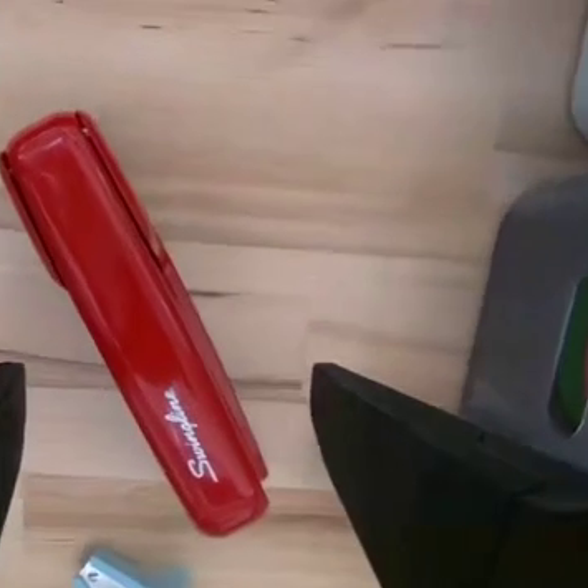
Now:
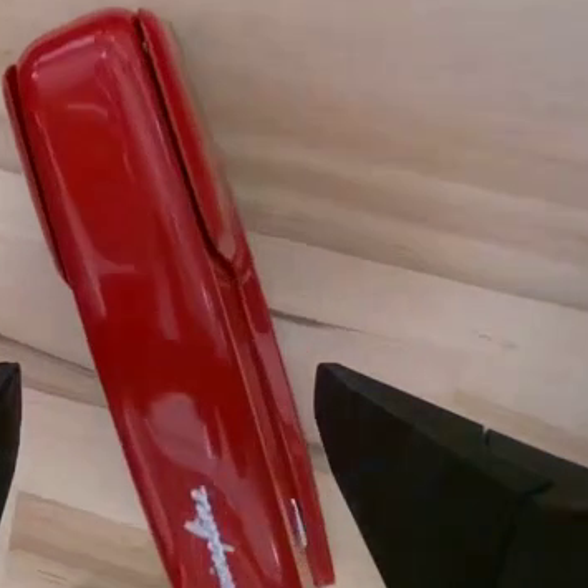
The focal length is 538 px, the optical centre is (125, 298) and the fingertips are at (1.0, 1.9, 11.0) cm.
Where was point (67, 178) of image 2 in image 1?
[55, 224]
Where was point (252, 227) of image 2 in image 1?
[164, 238]
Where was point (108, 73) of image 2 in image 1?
[67, 152]
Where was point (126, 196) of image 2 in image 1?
[94, 224]
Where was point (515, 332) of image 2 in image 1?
[338, 276]
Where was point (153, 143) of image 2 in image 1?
[104, 193]
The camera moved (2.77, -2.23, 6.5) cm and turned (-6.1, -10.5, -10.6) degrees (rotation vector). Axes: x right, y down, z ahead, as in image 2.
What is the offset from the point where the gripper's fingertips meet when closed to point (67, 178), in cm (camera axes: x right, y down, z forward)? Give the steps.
Same point in image 1: (55, 224)
Lens distortion: small
With the camera's turn undone = (55, 224) rotated by (6.1, 10.5, 10.6) degrees = (174, 162)
Shift in x = 174 - 67 = 107 px
Pixels from centre = 174 - 125 = 49 px
Depth = (focal length × move right - pixels from centre × move ahead) / shift = (538 × 2.77 - 49 × 6.5) / 107 = (1490.26 - 318.5) / 107 = 1171.76 / 107 = 11.0 cm
Right of the camera = (x - centre x) × depth / focal length = (67 - 125) × 11.0 / 538 = -1.2 cm
Down from the camera = (y - centre y) × depth / focal length = (178 - 298) × 11.0 / 538 = -2.5 cm
Offset = (right, down, depth) - fingertips = (-1.2, -2.5, 11.0) - (1.0, 1.9, 11.0) = (-2.2, -4.4, 0.0) cm
Would the fingertips close on that exact spot? no
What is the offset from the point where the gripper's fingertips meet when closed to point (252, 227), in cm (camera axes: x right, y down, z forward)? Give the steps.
Same point in image 1: (164, 238)
Lens distortion: small
With the camera's turn undone = (164, 238) rotated by (6.1, 10.5, 10.6) degrees = (283, 194)
Shift in y = 194 - 227 = -33 px
Pixels from centre = 194 - 298 = -104 px
Depth = (focal length × move down - pixels from centre × move ahead) / shift = (538 × (-2.23) - (-104) × 6.5) / (-33) = (-1199.74 - (-676)) / (-33) = -523.74 / (-33) = 15.9 cm
Right of the camera = (x - centre x) × depth / focal length = (252 - 125) × 15.9 / 538 = 3.8 cm
Down from the camera = (y - centre y) × depth / focal length = (227 - 298) × 15.9 / 538 = -2.1 cm
Offset = (right, down, depth) - fingertips = (3.8, -2.1, 15.9) - (1.0, 1.9, 11.0) = (2.8, -4.0, 4.9) cm
Would the fingertips close on that exact spot? no
